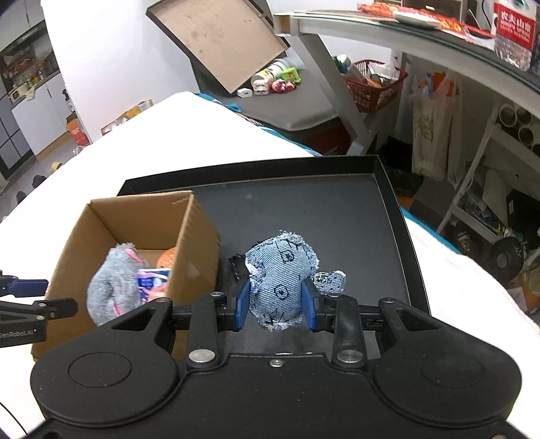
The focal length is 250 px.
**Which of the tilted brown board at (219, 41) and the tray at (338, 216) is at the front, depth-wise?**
the tray

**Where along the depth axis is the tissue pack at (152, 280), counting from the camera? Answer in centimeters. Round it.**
21 centimeters

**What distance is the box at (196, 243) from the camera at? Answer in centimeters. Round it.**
22 centimeters

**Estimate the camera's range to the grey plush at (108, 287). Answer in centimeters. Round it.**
21 centimeters

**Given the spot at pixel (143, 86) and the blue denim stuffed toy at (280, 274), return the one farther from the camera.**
the spot at pixel (143, 86)

